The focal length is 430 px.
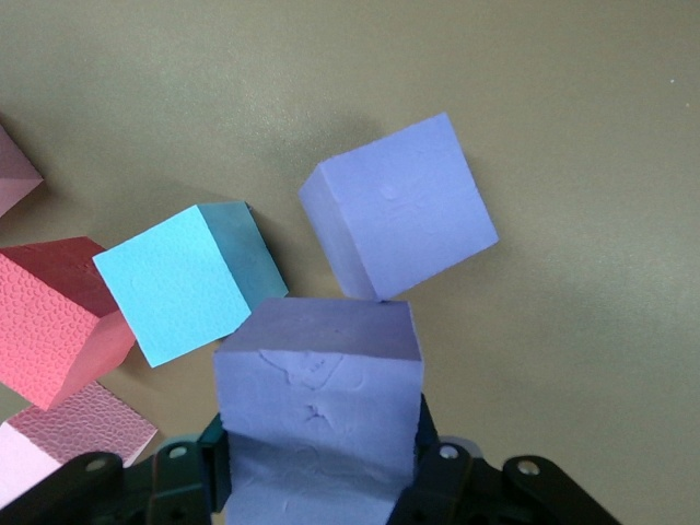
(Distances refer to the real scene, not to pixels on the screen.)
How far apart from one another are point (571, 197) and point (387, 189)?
12.3 cm

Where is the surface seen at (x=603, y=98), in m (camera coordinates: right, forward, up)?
(0.132, 0.221, 0.089)

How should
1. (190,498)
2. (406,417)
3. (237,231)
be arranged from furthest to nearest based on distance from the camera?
(237,231), (406,417), (190,498)

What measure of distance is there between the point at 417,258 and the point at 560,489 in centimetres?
9.4

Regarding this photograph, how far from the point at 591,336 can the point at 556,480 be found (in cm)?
16.7

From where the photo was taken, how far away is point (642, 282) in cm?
23.6

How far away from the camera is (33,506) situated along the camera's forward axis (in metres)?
0.090

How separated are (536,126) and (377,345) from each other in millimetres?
167

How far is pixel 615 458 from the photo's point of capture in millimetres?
255

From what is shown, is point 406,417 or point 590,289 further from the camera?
point 590,289

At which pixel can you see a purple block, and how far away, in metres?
(319, 420), 0.124 metres

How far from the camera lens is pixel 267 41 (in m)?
0.230

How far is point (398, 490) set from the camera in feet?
0.420

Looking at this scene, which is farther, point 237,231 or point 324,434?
point 237,231

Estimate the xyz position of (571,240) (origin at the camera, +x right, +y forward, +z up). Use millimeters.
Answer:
(122, 235, 15)

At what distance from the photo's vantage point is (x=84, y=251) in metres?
0.243

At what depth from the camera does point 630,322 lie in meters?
0.240

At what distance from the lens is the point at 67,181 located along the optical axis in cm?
25.3
